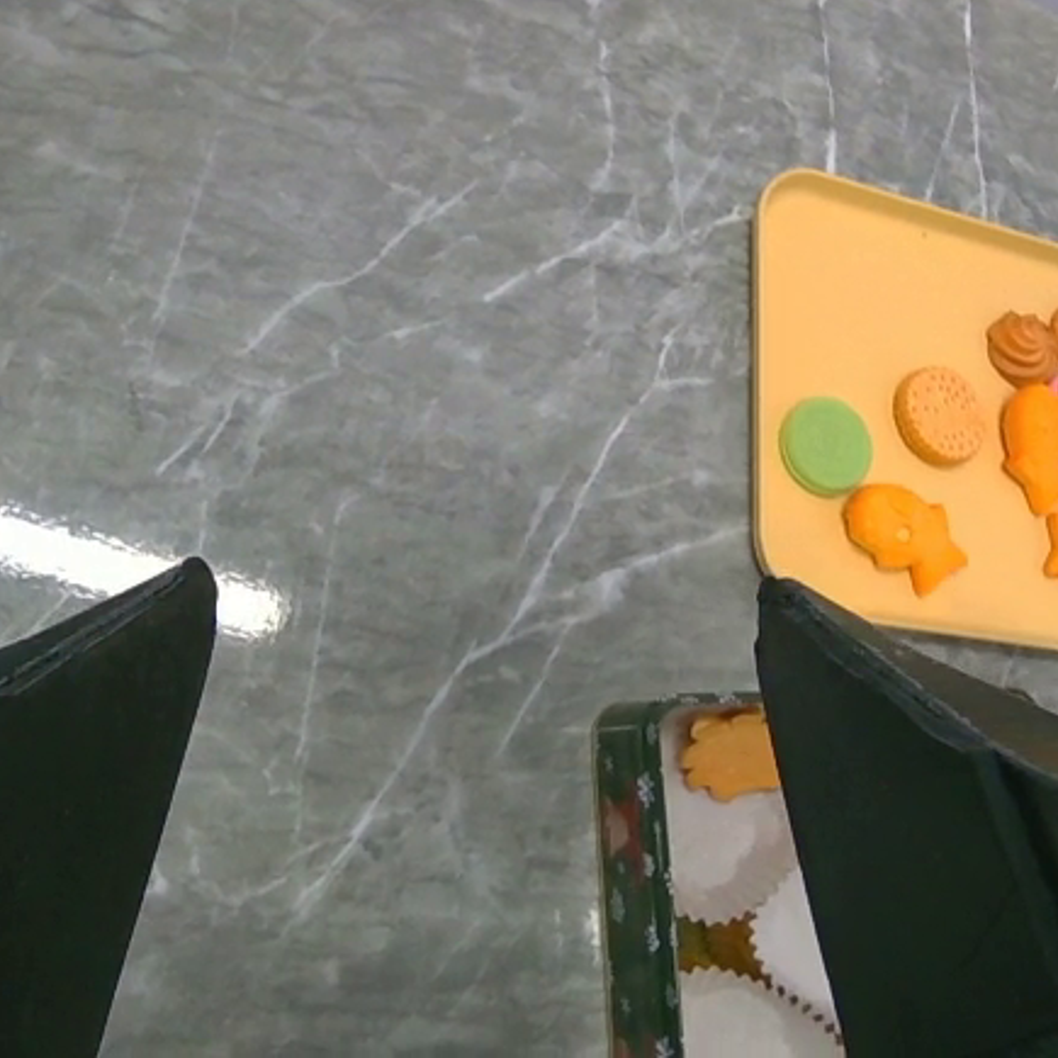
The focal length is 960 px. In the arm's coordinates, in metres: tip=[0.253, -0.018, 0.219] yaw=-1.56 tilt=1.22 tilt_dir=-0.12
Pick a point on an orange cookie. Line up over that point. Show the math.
Orange cookie: at (937, 407)
Going straight down, the gripper lands at: (306, 701)
Gap right in the image ≈ 0.282 m
Gap up in the image ≈ 0.146 m
Image right, in the arm's axes = (cos(yaw), sin(yaw)) = (cos(-1.56), sin(-1.56)) = (0.011, -1.000)
Image up, in the arm's axes = (-sin(yaw), cos(yaw)) = (1.000, 0.011)
Move = gap right × image right + gap up × image up = 0.282 × (0.011, -1.000) + 0.146 × (1.000, 0.011) = (0.149, -0.280) m
Target = tip + move = (0.253, -0.018) + (0.149, -0.280) = (0.402, -0.298) m
Distance to move = √(0.149² + (-0.280)²) = 0.317 m
Lined up already (within 0.02 m)? 0.317 ≥ 0.02, so no
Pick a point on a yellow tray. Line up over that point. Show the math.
Yellow tray: at (881, 285)
Going straight down, the gripper lands at: (306, 701)
Gap right in the image ≈ 0.266 m
Gap up in the image ≈ 0.214 m
Image right, in the arm's axes = (cos(yaw), sin(yaw)) = (cos(-1.56), sin(-1.56)) = (0.011, -1.000)
Image up, in the arm's axes = (-sin(yaw), cos(yaw)) = (1.000, 0.011)
Move = gap right × image right + gap up × image up = 0.266 × (0.011, -1.000) + 0.214 × (1.000, 0.011) = (0.217, -0.264) m
Target = tip + move = (0.253, -0.018) + (0.217, -0.264) = (0.470, -0.282) m
Distance to move = √(0.217² + (-0.264)²) = 0.342 m
Lined up already (within 0.02 m)? 0.342 ≥ 0.02, so no
